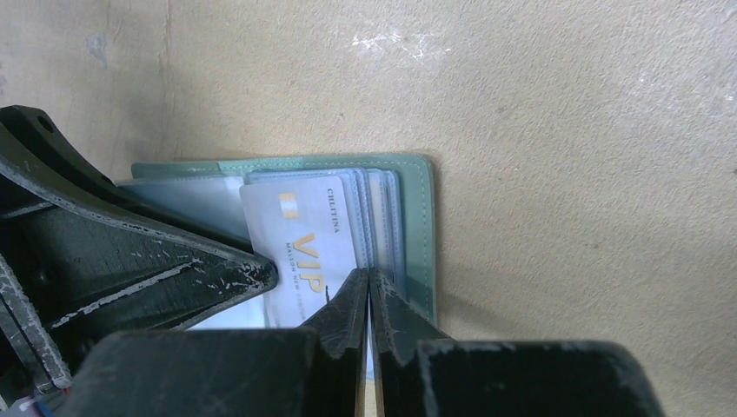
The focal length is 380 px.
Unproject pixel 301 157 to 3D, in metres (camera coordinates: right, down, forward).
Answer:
(-0.032, -0.024, 0.164)

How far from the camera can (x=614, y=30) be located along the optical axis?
109 mm

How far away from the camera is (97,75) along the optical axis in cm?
20.3

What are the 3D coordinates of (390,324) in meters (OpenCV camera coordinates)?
(0.003, 0.025, 0.086)

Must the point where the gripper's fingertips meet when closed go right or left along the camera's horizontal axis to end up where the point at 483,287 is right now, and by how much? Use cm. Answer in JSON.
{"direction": "right", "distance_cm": 4.4}

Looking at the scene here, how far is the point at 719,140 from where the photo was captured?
4.19 inches

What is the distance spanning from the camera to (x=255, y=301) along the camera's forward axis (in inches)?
7.16

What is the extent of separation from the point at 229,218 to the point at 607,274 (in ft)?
0.51

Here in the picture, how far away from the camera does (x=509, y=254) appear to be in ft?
0.46

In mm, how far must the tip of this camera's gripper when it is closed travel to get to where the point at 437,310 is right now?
33

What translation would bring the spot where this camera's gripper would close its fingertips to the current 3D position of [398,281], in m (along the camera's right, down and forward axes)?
(0.011, 0.001, 0.003)

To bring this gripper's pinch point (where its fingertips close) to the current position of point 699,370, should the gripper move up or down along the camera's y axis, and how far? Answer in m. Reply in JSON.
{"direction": "down", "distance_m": 0.026}

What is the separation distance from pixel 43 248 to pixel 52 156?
37 millimetres

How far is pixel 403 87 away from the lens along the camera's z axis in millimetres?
139

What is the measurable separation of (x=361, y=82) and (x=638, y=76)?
90 mm

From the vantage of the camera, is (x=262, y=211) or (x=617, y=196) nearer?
(x=617, y=196)

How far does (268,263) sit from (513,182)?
0.11m

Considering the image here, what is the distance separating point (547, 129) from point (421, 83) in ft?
0.15

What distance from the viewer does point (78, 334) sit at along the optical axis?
13.9cm

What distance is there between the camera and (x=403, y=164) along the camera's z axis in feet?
0.47

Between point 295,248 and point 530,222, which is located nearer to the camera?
point 530,222

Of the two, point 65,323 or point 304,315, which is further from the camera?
point 304,315

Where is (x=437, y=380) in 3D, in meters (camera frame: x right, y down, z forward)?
(0.005, 0.014, 0.031)

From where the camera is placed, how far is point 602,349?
0.03 meters

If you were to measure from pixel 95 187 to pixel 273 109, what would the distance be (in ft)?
0.26
